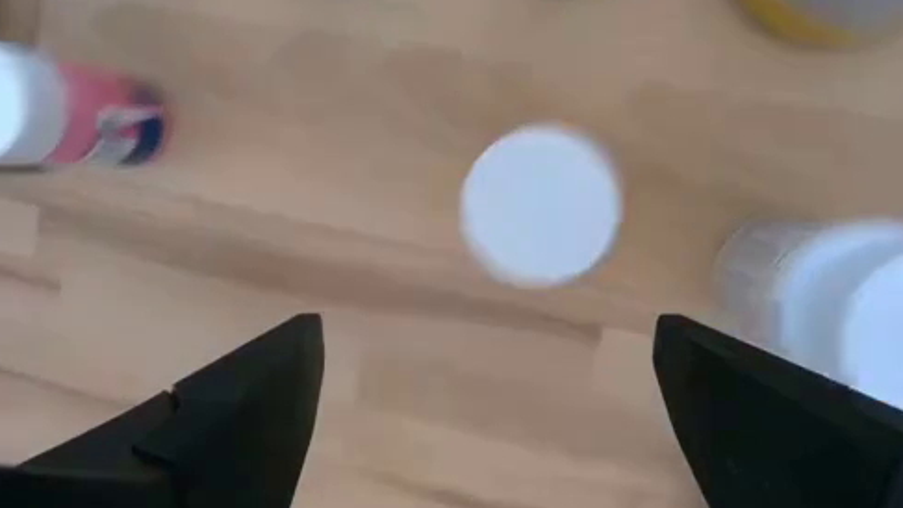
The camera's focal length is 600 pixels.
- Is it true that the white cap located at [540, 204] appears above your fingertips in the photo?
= yes
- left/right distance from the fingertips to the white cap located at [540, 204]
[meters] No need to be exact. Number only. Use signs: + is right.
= 0.02
